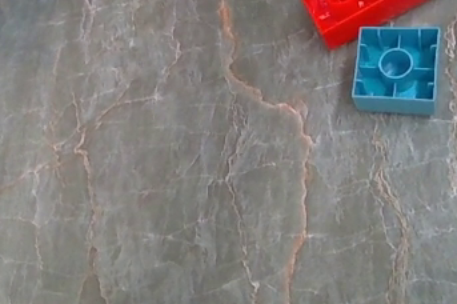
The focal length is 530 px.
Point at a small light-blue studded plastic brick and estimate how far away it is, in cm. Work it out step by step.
Position in the image: (396, 75)
Opposite edges: (393, 112), (398, 28)
Span in pixels = √((398 − 393)² + (112 − 28)²) = 84 px
Physical span ≈ 3.5 cm
Distance = focal length × physical span / span in pixels = 530 × 3.5 / 84 = 22.1 cm
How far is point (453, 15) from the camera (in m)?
0.232
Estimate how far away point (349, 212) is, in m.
0.222
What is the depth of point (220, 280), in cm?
23.5
